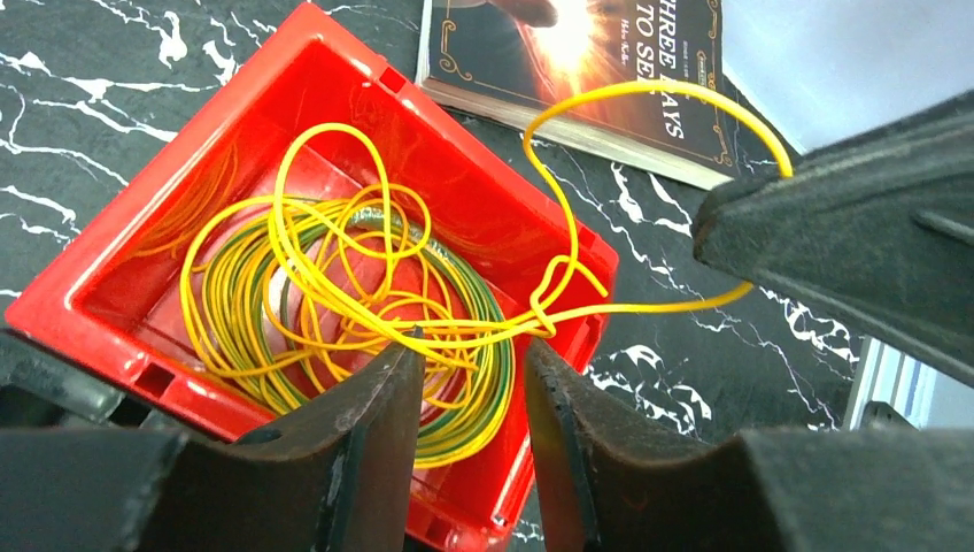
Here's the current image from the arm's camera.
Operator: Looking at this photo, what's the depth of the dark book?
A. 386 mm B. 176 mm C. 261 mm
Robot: C
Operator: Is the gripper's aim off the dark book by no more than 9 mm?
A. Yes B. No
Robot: B
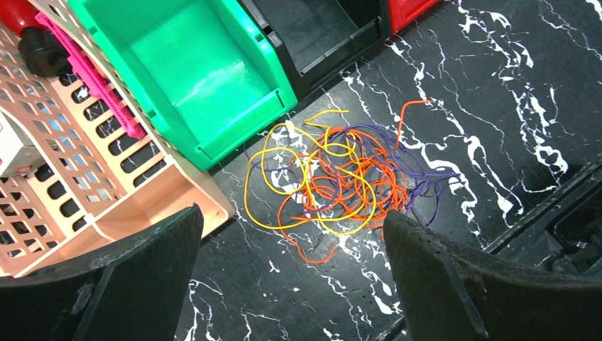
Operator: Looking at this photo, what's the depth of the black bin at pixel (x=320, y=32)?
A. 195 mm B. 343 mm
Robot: B
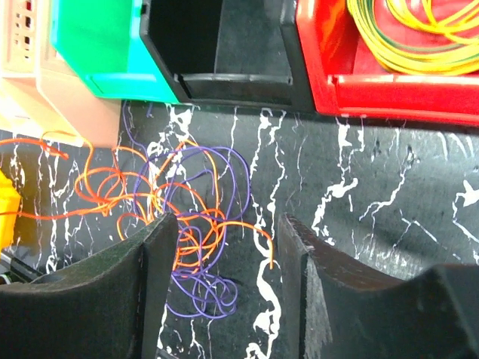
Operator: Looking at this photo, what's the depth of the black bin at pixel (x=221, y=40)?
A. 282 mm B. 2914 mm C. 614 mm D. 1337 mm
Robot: A
